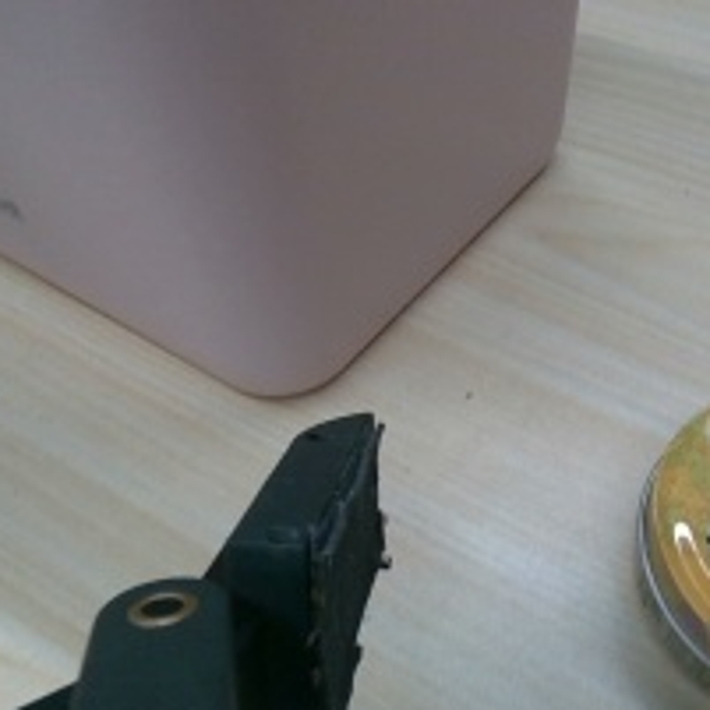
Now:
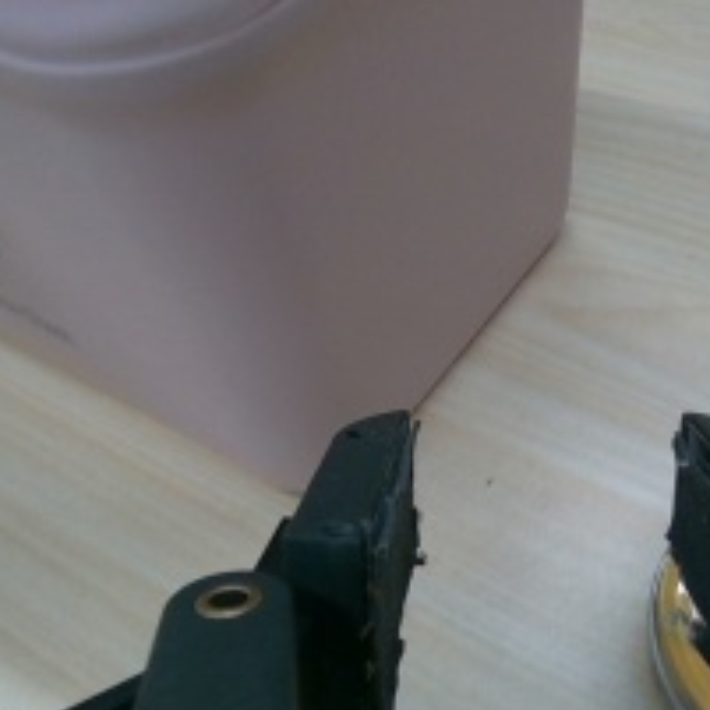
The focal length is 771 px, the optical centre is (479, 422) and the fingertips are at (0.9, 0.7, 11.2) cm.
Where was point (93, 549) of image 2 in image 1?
[33, 445]
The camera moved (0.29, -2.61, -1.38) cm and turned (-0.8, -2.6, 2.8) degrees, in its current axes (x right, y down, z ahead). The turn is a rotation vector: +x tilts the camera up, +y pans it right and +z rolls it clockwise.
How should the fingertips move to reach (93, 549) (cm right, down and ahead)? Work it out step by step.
In image 1: (33, 445)
Lens distortion: small
With the camera's turn undone = (33, 445) rotated by (0.8, 2.6, -2.8) degrees = (80, 454)
Disparity in y = 454 - 549 = -95 px
Pixels from centre = 454 - 422 = 32 px
Depth = (focal length * move down - pixels from centre * move ahead) / disparity = (771 * (-2.61) - 32 * (-1.38)) / (-95) = (-2012.31 - (-44.16)) / (-95) = -1968.15 / (-95) = 20.7 cm
Right of the camera = (x - centre x) * depth / focal length = (93 - 479) * 20.7 / 771 = -10.4 cm
Down from the camera = (y - centre y) * depth / focal length = (549 - 422) * 20.7 / 771 = 3.4 cm
Offset = (right, down, depth) - fingertips = (-10.4, 3.4, 20.7) - (0.9, 0.7, 11.2) = (-11.3, 2.7, 9.5) cm
Is that point where the fingertips would close? no
